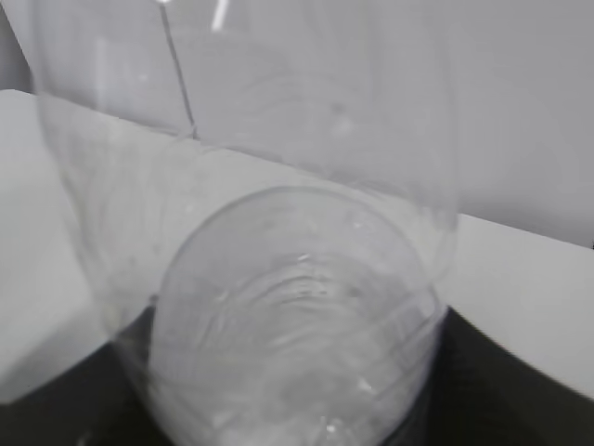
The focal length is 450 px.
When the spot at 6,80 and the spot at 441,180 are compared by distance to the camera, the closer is the spot at 441,180.
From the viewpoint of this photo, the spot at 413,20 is 32.8 centimeters away.
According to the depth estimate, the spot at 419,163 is 38.6 centimeters from the camera.
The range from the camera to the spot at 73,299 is 35.6 centimeters.
